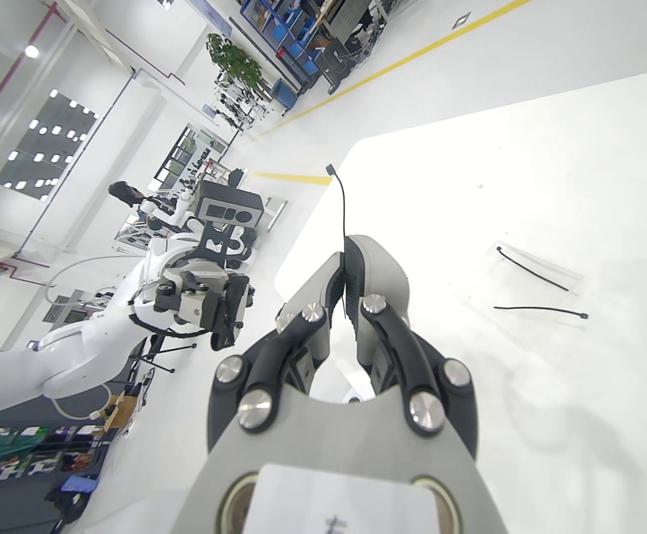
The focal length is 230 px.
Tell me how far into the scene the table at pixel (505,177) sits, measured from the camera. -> 0.37 meters
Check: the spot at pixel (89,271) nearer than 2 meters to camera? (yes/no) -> no
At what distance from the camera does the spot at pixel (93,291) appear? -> 4.99 meters
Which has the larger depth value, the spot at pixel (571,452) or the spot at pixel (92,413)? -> the spot at pixel (92,413)
